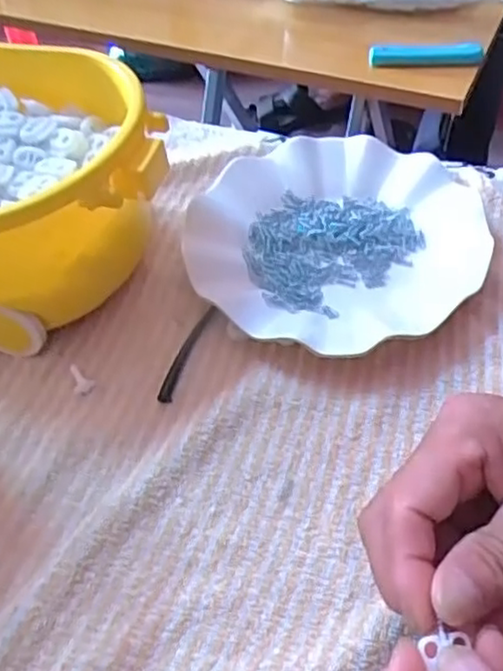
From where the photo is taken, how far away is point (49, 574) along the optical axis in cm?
31.0

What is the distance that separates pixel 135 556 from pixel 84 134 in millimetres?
245

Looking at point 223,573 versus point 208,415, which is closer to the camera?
point 223,573

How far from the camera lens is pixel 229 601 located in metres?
0.302

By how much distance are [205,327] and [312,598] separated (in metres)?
0.166

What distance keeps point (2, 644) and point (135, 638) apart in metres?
0.053

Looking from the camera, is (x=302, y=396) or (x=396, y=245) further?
(x=396, y=245)

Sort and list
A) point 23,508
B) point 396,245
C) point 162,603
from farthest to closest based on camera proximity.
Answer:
point 396,245, point 23,508, point 162,603

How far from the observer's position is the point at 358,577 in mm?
304

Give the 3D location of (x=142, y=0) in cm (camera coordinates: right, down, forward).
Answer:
(-11.0, -34.3, 69.8)

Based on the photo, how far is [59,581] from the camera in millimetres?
310

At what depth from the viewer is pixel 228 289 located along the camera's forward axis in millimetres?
393

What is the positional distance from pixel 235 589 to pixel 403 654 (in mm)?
95

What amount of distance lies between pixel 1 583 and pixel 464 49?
52.7cm

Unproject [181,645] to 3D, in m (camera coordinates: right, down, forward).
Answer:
(-0.028, 0.127, 0.294)

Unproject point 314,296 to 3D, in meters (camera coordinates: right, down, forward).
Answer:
(0.038, -0.023, 0.399)

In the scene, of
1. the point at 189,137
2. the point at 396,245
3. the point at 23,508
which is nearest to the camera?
the point at 23,508

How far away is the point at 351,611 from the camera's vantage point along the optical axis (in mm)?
294

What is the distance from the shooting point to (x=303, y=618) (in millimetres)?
295

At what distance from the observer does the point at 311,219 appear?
17.25 inches

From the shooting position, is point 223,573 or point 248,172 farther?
point 248,172

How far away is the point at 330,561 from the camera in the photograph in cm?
31.0
